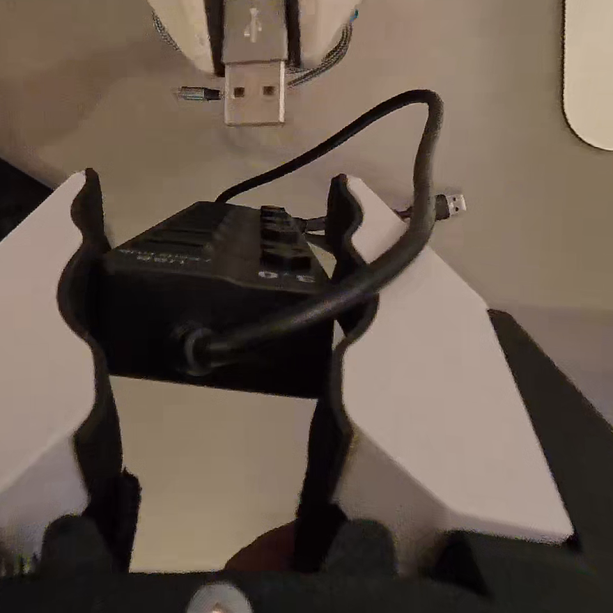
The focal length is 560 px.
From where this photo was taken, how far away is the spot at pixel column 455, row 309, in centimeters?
9.7 centimeters
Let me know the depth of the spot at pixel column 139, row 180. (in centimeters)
34.2 centimeters
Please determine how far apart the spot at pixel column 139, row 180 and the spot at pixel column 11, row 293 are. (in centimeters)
27.5 centimeters
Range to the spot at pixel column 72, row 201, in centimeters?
10.8 centimeters
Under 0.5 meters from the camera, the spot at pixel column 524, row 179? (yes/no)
yes
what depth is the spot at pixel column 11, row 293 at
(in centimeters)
8.6 centimeters
